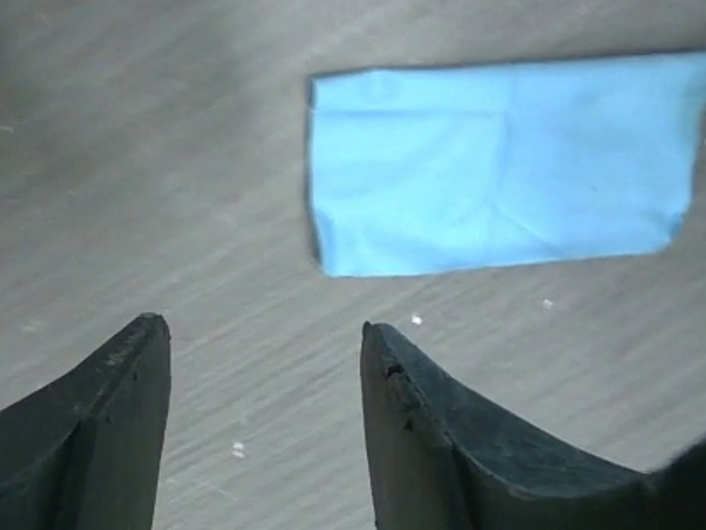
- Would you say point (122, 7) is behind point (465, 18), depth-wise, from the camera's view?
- nope
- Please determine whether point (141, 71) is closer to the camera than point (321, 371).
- yep
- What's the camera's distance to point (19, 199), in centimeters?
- 20.6 cm
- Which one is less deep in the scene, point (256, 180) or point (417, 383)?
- point (417, 383)
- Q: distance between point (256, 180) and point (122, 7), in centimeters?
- 6.3 cm
